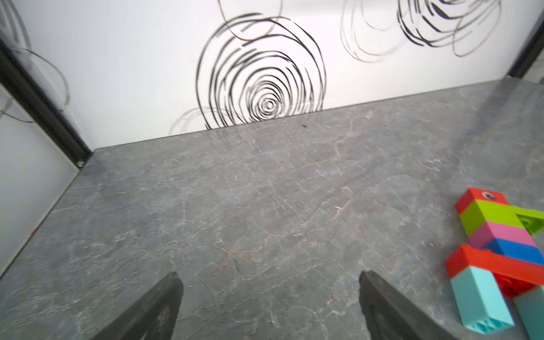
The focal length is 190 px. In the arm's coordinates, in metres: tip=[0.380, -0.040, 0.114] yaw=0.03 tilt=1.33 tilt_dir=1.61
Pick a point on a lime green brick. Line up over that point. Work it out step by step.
Lime green brick: pixel (482, 211)
Spot straight below the gripper: (275, 335)
Offset right in the image: about 0.236 m
Offset up in the image: about 0.093 m
Image right, in the arm's axes = (cos(yaw), sin(yaw)) = (cos(0.03), sin(0.03)) = (1.000, 0.030)
Image up, in the arm's axes = (-sin(yaw), cos(yaw)) = (-0.030, 1.000)
Move = offset right * image right + offset up * image up = 0.236 * (1.000, 0.030) + 0.093 * (-0.030, 1.000) = (0.233, 0.100) m
New position = tip + move = (0.380, -0.040) + (0.233, 0.100) = (0.613, 0.060) m
Distance to move = sqrt(0.233^2 + 0.100^2) = 0.254 m
Lined up before the move (within 0.02 m)? 0.254 >= 0.02, so no
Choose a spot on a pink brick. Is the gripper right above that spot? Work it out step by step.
Pink brick: pixel (492, 230)
Spot straight below the gripper: (275, 335)
Offset right in the image: about 0.228 m
Offset up in the image: about 0.072 m
Image right, in the arm's axes = (cos(yaw), sin(yaw)) = (cos(0.03), sin(0.03)) = (1.000, 0.030)
Image up, in the arm's axes = (-sin(yaw), cos(yaw)) = (-0.030, 1.000)
Move = offset right * image right + offset up * image up = 0.228 * (1.000, 0.030) + 0.072 * (-0.030, 1.000) = (0.226, 0.079) m
New position = tip + move = (0.380, -0.040) + (0.226, 0.079) = (0.606, 0.039) m
Distance to move = sqrt(0.226^2 + 0.079^2) = 0.239 m
Lined up (within 0.02 m)? 0.239 >= 0.02, so no
